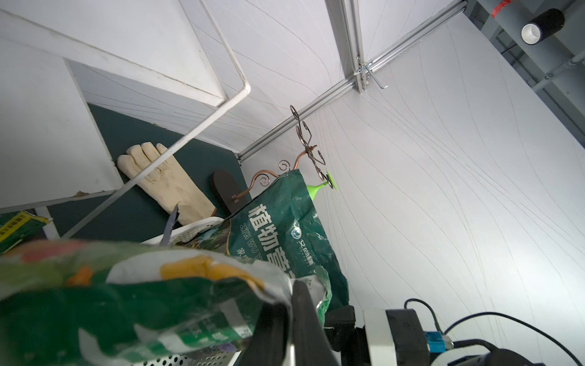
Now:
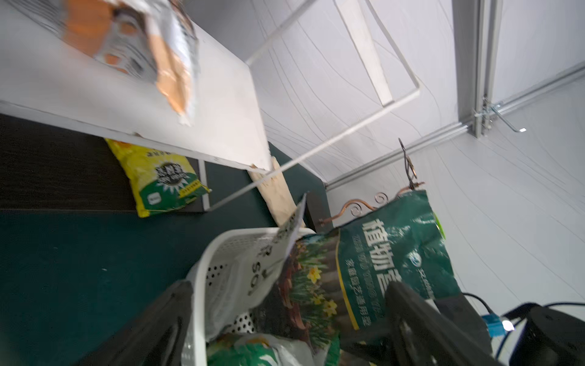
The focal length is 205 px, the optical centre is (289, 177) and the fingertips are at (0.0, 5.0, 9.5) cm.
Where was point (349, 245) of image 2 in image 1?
[238, 235]
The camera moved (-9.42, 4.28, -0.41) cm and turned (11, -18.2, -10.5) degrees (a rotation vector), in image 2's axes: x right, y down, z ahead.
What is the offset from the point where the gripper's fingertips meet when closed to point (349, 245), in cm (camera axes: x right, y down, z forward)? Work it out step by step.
Same point in image 1: (238, 235)
Lens distortion: small
With the camera's turn undone = (238, 235) rotated by (-11, 18.2, 10.5) degrees = (289, 273)
Parallax in x = 289 - 349 = -60 px
Pixels from centre = 289 - 289 = 0 px
Depth = (focal length · move right - pixels from centre · move ahead) / parallax = (205 · (-9.42) - 0 · (-0.41)) / (-60) = (-1931.1 - 0) / (-60) = -1931.1 / (-60) = 32.2 cm
Right of the camera ≈ 9.4 cm
Down from the camera ≈ 10.0 cm
Offset = (right, down, depth) - fingertips = (9.4, 10.0, 32.2) - (0.0, 5.0, 9.5) = (9.4, 5.0, 22.7) cm
Between the fingers? no
